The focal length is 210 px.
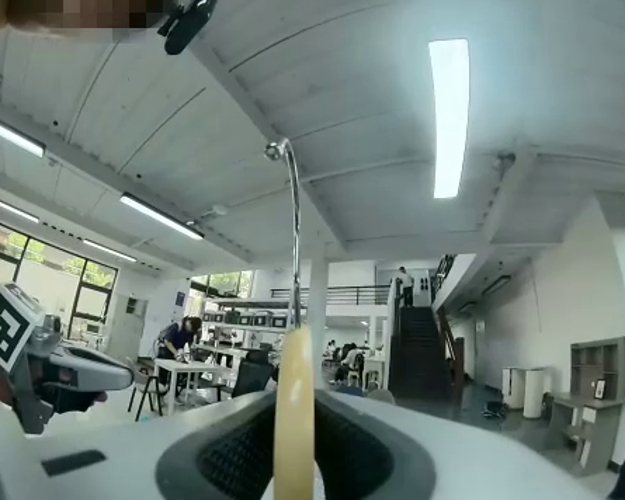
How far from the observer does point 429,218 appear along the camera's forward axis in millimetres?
2537

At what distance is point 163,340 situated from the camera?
2.580 metres

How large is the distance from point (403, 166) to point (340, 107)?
0.809 metres

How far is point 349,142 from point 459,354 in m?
4.132

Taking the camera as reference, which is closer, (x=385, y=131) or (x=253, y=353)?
(x=385, y=131)

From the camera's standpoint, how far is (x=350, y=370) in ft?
14.863

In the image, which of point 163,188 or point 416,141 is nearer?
point 416,141

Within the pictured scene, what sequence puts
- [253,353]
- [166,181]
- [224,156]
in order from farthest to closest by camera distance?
[253,353]
[166,181]
[224,156]

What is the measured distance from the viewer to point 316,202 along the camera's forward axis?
2319mm

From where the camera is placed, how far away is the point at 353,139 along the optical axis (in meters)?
1.714

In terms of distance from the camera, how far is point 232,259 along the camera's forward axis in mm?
4306

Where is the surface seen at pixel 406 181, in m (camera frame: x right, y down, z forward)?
(0.938, -0.702, 2.061)

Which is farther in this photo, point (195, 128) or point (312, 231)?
point (312, 231)

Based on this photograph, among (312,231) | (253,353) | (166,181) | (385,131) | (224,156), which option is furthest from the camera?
(312,231)

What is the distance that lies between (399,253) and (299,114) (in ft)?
7.246

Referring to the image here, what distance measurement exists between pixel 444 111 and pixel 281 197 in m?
1.827

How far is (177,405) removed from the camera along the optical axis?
2423 millimetres

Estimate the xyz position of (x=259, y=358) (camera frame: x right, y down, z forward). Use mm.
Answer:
(-685, 1381, 2425)

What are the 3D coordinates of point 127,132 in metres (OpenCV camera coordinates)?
(-1.696, -1.192, 1.524)

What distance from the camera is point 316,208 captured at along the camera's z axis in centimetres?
230.6

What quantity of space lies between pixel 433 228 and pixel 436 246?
259 millimetres

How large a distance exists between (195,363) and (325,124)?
355.0 cm

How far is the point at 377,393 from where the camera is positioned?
2.118 m
